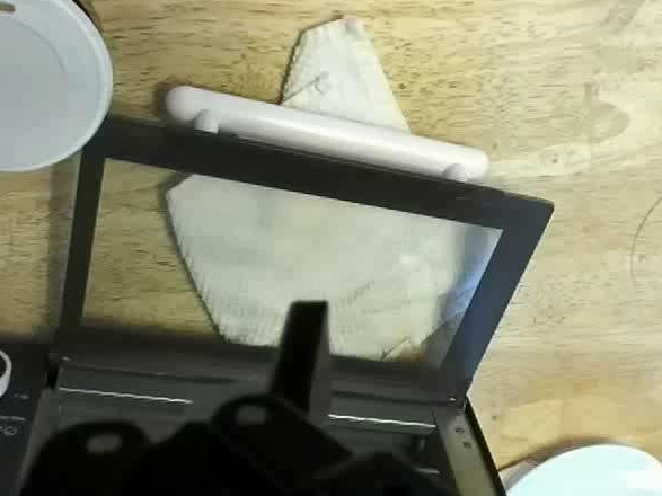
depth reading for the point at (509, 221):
0.51 m
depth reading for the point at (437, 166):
0.52 m
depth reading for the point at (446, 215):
0.50 m
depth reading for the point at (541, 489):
0.68 m
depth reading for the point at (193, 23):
0.49 m
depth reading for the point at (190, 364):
0.55 m
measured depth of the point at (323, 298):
0.56 m
